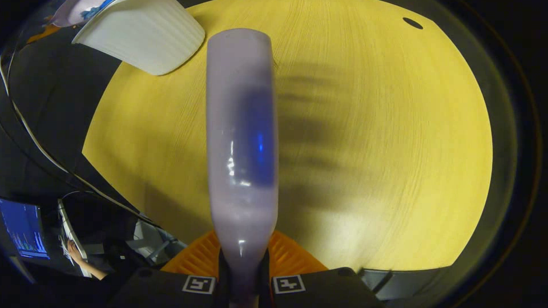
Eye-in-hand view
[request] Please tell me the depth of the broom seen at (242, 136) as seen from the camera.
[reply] 0.086m.
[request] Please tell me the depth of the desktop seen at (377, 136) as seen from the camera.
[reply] 0.200m.
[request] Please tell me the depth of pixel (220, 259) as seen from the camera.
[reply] 0.088m.
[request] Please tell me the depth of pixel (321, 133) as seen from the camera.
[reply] 0.219m.
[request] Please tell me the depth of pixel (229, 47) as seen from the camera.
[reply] 0.085m.
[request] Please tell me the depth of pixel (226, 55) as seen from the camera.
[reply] 0.085m.
